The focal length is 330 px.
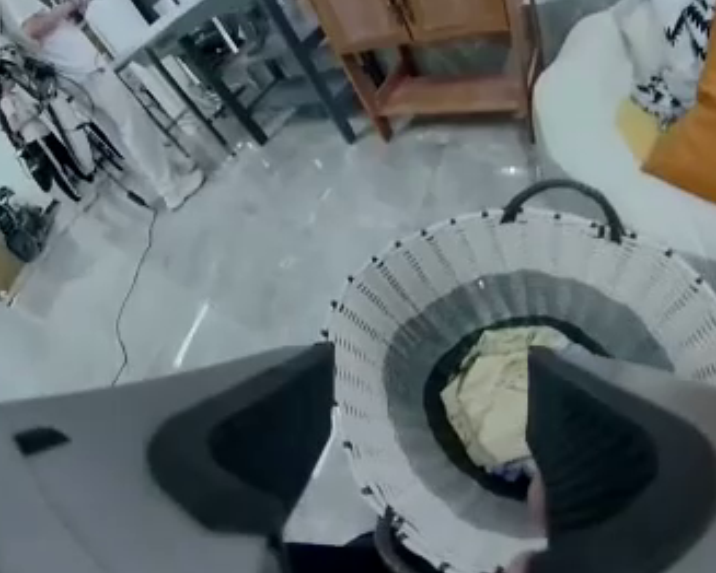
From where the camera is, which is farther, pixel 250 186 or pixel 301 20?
pixel 250 186

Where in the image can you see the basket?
[379,361]

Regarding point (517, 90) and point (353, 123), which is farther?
point (353, 123)

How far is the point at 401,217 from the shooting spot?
3.426 feet

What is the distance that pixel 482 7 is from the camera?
1.785 ft

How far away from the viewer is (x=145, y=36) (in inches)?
50.16

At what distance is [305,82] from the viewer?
1.53m

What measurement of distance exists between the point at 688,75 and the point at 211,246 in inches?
70.75

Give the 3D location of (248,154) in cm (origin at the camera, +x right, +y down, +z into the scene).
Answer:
(-64.8, -71.8, 178.0)

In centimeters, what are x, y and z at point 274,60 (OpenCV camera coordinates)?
(-54.3, -126.5, 162.8)

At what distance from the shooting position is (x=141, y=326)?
1.52m

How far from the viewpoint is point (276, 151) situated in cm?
162.8

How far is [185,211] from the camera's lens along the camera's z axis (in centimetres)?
183.3

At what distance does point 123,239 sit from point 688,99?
9.398 feet

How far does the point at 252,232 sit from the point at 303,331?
56.5cm

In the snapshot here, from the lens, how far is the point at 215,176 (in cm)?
185.4

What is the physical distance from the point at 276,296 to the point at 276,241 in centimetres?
24.1

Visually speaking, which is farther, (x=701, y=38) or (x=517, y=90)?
(x=517, y=90)
